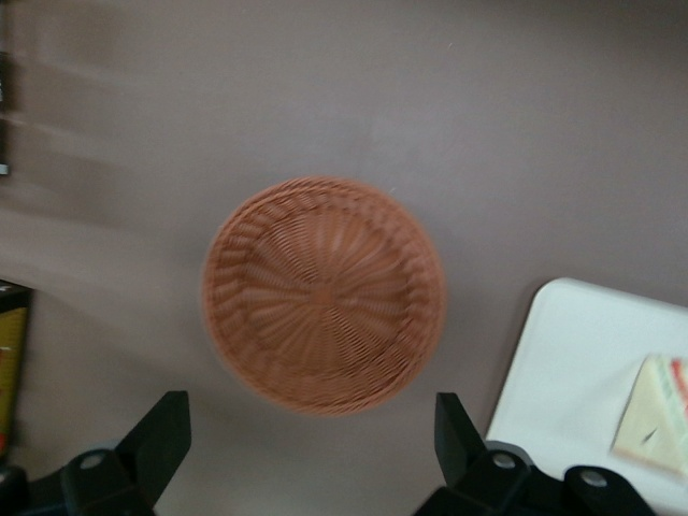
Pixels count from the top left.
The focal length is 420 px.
(1) Find the true width of the basket @ (326, 290). (in meters)
Solution: Approx. 0.290 m
(2) What's the z-distance of the basket @ (326, 290) from the camera? (in meters)
Solution: Approx. 0.537 m
